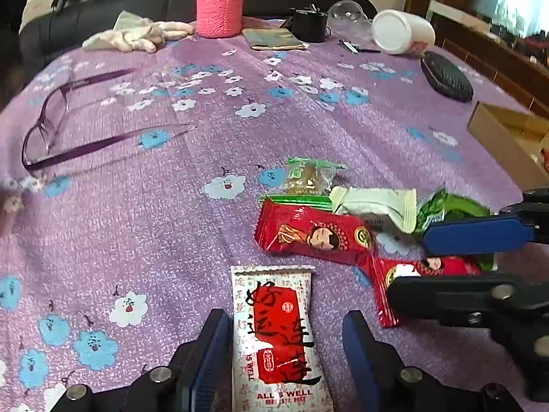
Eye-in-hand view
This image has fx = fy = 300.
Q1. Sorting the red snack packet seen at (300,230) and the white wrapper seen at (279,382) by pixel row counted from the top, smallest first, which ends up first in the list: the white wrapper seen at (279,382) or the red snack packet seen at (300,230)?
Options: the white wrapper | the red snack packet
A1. the red snack packet

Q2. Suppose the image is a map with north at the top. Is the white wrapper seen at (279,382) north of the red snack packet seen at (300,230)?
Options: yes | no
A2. no

